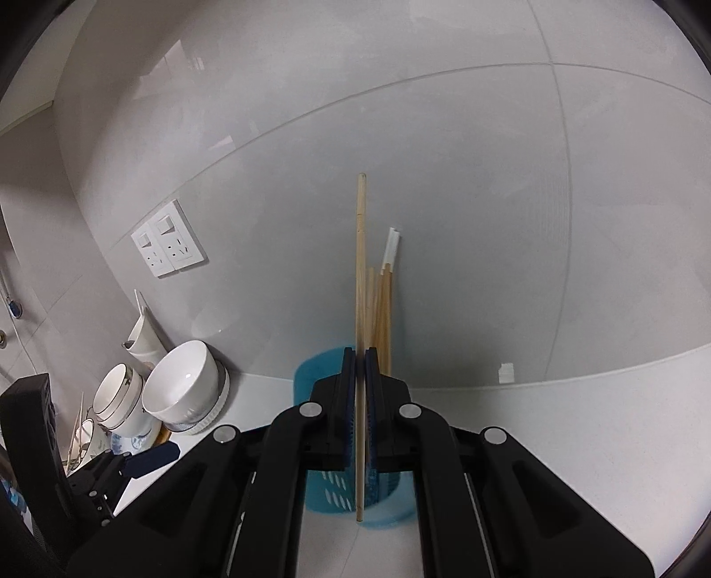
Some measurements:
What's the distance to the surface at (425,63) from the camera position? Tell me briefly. 4.9 in or so.
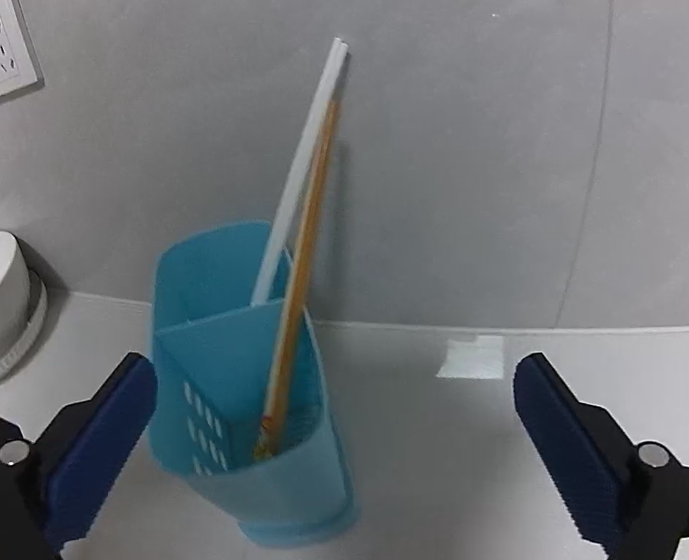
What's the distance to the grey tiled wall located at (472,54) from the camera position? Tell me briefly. 7.7 in or so.
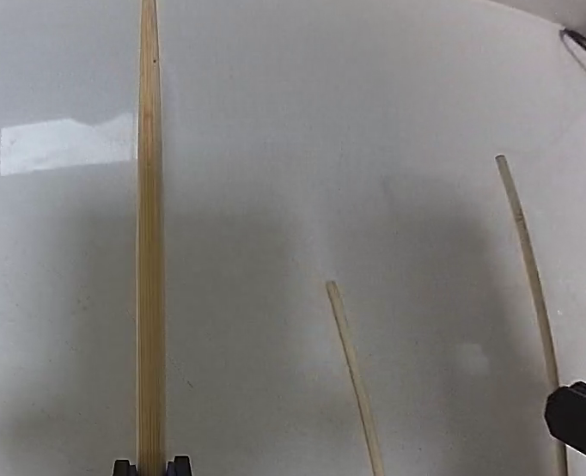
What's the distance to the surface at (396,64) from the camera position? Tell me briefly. 13.7 in or so.
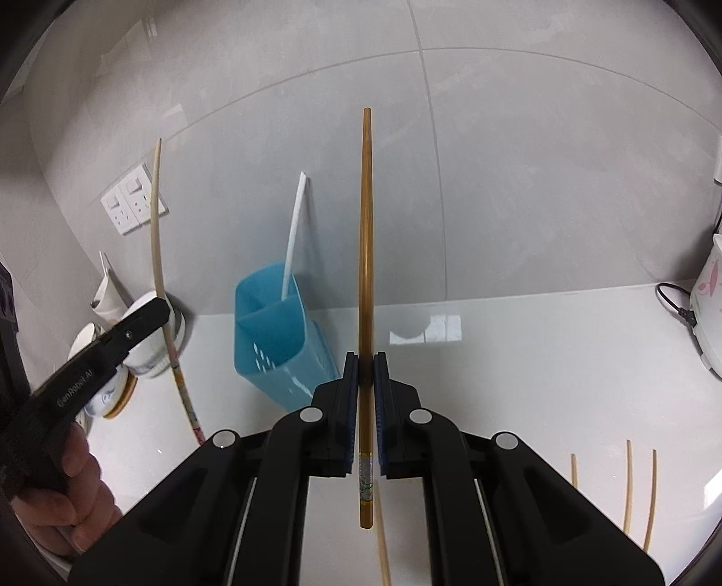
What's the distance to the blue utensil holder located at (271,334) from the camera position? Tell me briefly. 11.9 in or so.
